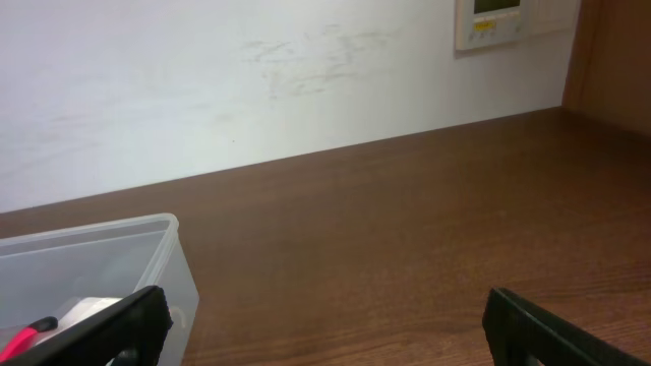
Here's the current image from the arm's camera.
### Should the TCP slide left or right to align with the container @ (x=103, y=259)?
left

### Camera distance of the container @ (x=103, y=259)? Answer in metres.
0.311 metres

